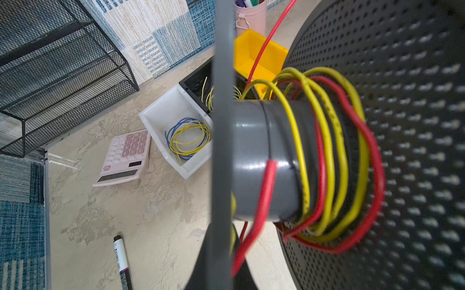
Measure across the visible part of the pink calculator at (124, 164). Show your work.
Physical size ≈ 14.4 cm
Edge pixels: (116, 184), (139, 130)
Size in the image = √((139 - 116)² + (184 - 130)²) = 59 px
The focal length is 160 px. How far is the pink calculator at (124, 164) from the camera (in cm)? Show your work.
Distance = focal length × physical size / size in the image = 160 × 14.4 / 59 = 39.1 cm
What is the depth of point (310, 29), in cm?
10.6
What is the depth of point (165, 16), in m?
0.47
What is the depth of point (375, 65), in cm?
6.3
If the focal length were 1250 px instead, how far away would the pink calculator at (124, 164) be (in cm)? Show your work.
Distance = focal length × physical size / size in the image = 1250 × 14.4 / 59 = 305.1 cm
